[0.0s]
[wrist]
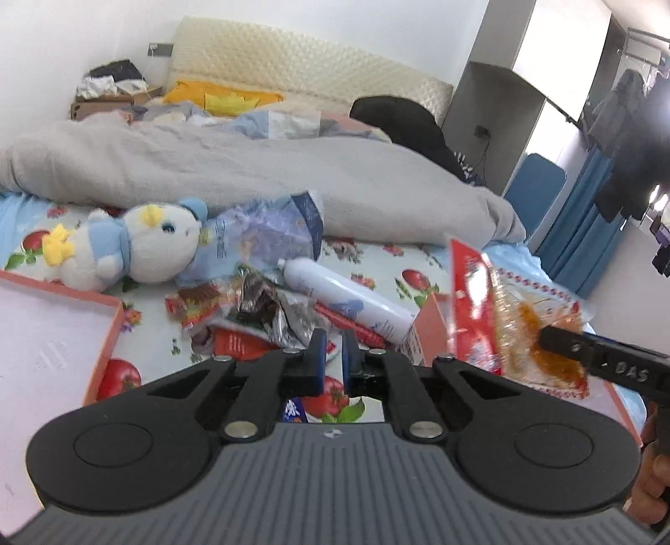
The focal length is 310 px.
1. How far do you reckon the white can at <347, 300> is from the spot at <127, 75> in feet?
6.3 ft
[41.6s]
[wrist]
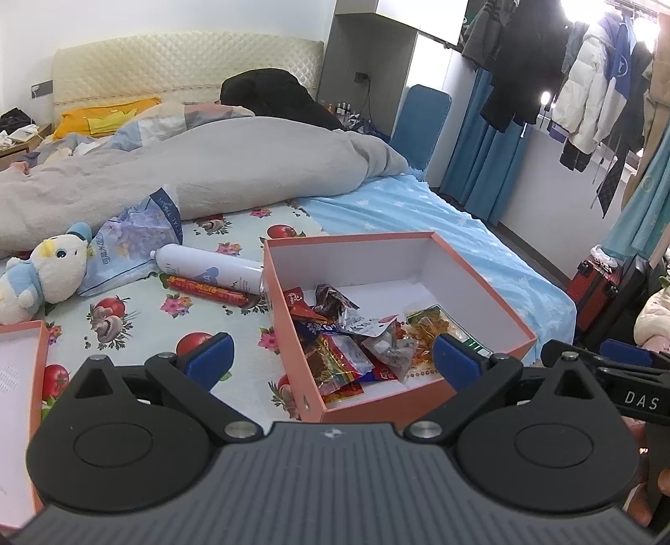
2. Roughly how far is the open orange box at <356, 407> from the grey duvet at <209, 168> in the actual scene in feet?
2.3 ft
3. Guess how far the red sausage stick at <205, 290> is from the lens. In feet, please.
1.7 ft
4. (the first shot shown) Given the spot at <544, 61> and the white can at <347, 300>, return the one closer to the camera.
the white can at <347, 300>
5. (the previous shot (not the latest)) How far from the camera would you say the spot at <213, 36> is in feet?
4.5 ft
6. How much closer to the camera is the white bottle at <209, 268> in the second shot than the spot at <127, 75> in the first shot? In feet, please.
2.6 ft
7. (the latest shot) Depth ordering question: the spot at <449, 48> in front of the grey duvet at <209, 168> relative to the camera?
nope
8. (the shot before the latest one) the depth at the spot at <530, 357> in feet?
0.6 ft
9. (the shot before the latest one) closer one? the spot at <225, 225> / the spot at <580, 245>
the spot at <225, 225>
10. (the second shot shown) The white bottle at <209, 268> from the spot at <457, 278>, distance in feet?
1.5 ft
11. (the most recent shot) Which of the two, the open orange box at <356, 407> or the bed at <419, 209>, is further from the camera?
the bed
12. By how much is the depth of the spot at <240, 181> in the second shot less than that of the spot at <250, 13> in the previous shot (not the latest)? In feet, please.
2.1 ft
